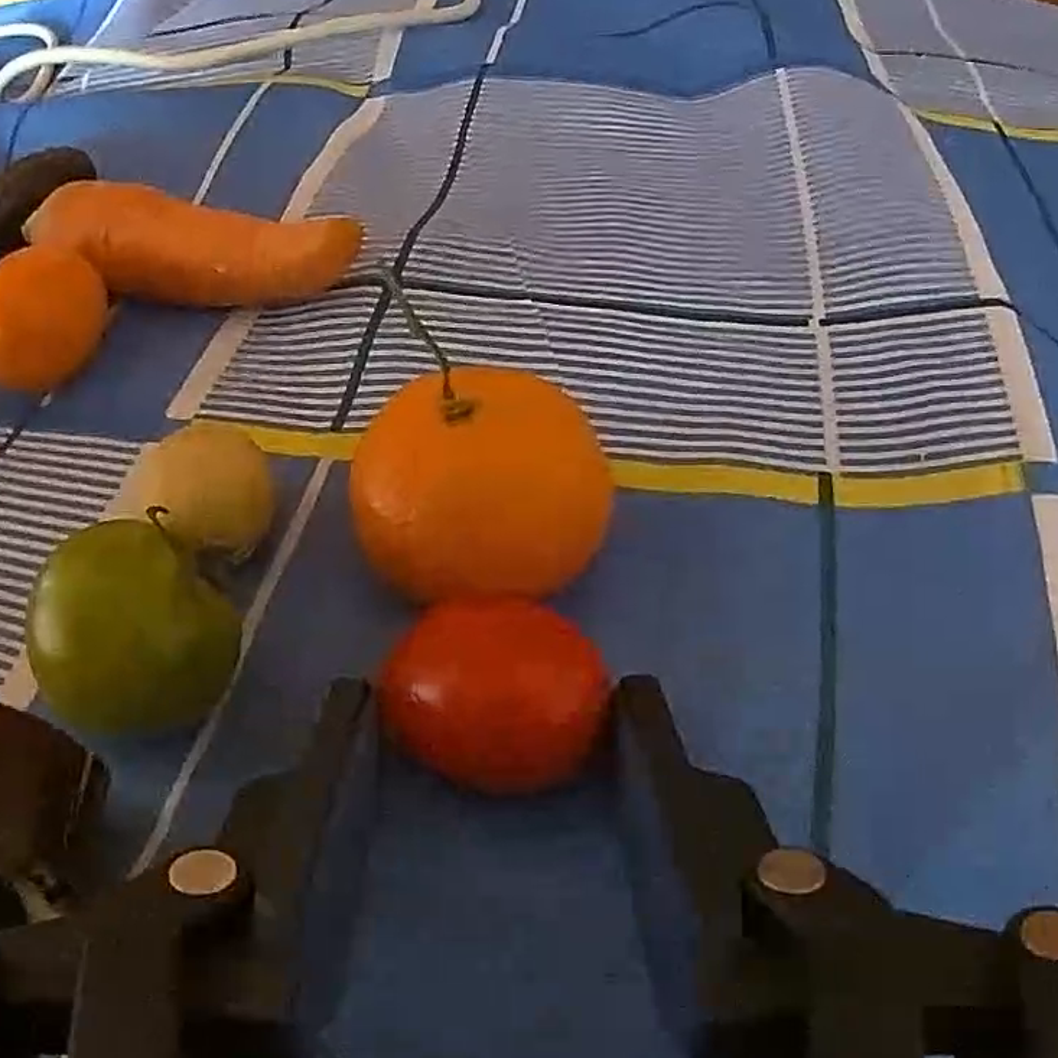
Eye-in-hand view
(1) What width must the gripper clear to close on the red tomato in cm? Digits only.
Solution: 2.9
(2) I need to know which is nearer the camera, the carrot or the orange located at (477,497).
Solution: orange
